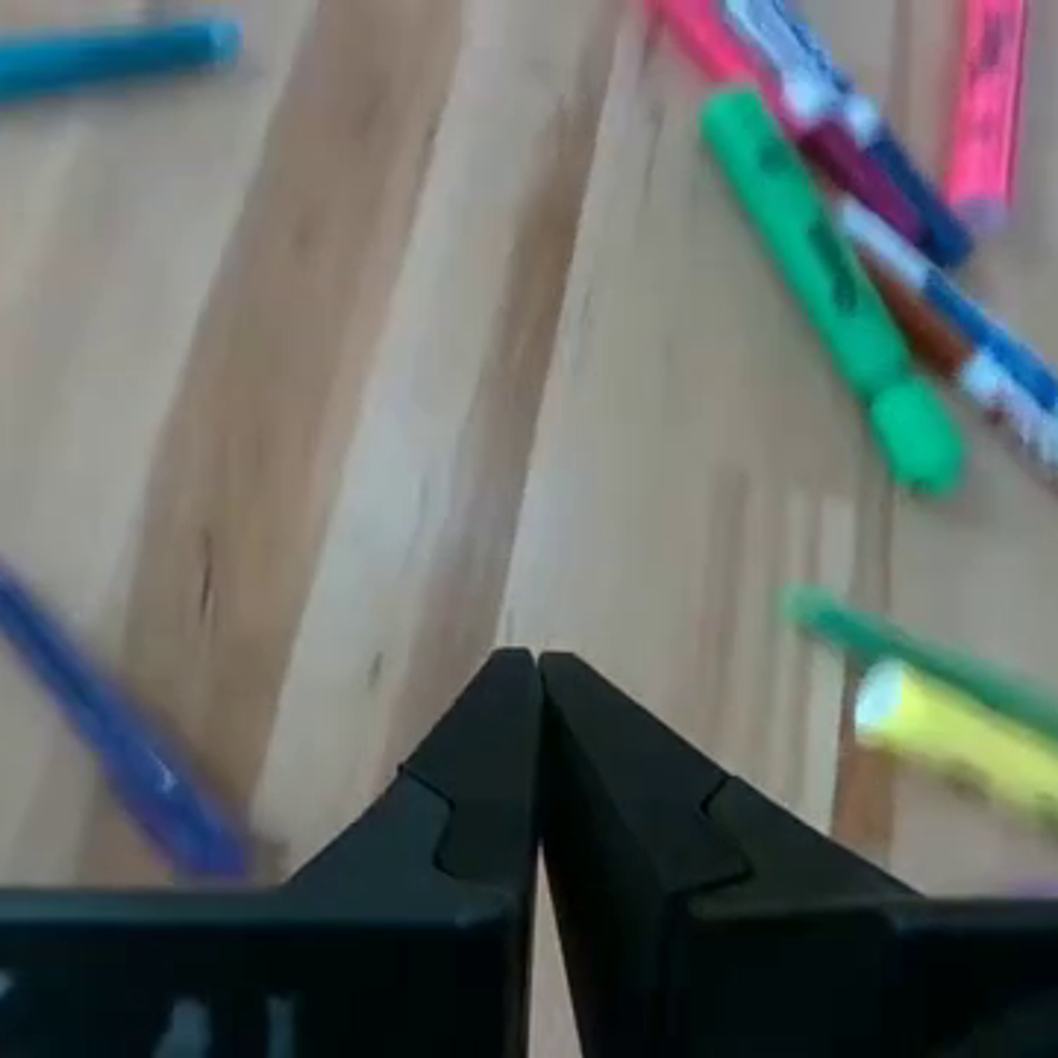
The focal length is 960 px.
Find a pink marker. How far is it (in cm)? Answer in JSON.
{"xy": [980, 180], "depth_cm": 27.1}
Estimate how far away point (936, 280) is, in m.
0.267
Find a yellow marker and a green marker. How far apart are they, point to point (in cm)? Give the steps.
Yellow marker: at (921, 721), depth ≈ 21.6 cm
Green marker: at (759, 160), depth ≈ 26.3 cm
Offset across the image ≈ 14.8 cm
Depth offset = 26.3 - 21.6 = 4.7 cm
Total distance = √(offset across the image² + depth offset²) = √(14.8² + 4.7²) = 15.5 cm
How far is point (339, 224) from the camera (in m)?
0.250
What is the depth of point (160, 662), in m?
0.208
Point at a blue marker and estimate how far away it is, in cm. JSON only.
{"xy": [177, 812], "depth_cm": 19.3}
